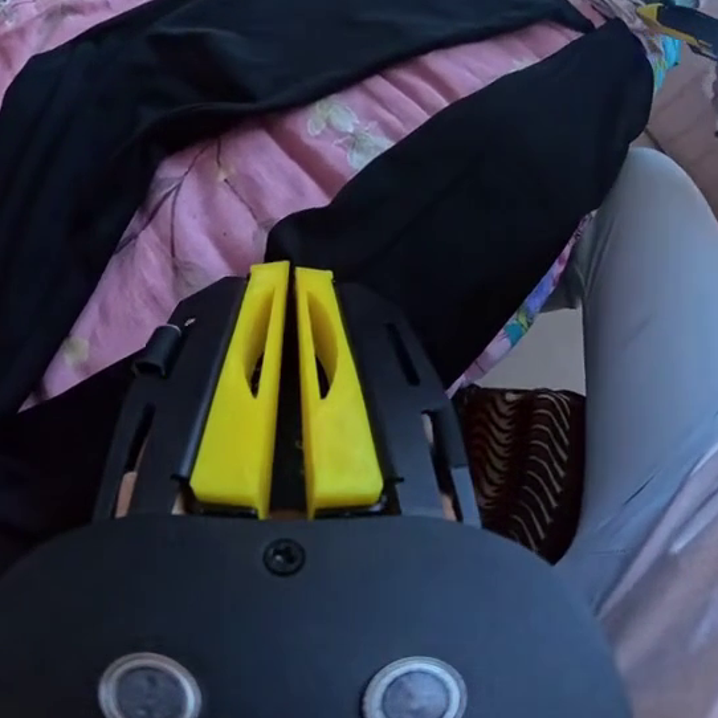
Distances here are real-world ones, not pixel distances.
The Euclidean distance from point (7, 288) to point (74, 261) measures 47 mm.
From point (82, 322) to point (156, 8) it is 267 mm.
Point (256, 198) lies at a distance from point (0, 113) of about 205 mm.
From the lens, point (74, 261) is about 173 mm away.
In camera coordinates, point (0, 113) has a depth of 139 mm.
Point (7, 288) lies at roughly 154 mm from the camera.
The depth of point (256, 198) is 216 mm.
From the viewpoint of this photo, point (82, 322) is 184 mm away.
